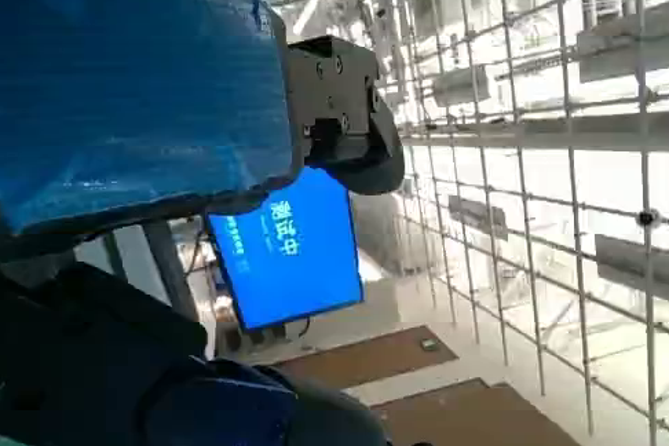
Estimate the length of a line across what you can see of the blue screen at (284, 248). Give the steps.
Real size: about 34.0 cm
Edges: (219, 266), (352, 230)
Size in the image = sqrt((352 - 219)^2 + (266 - 230)^2) = 138 px
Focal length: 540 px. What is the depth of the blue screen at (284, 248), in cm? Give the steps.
Distance = focal length * real size / size in the image = 540 * 34.0 / 138 = 133.0 cm
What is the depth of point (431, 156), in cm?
480.7
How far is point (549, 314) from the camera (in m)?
3.855
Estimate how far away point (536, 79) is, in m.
3.402
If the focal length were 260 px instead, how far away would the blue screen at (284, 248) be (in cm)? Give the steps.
Distance = focal length * real size / size in the image = 260 * 34.0 / 138 = 64.1 cm
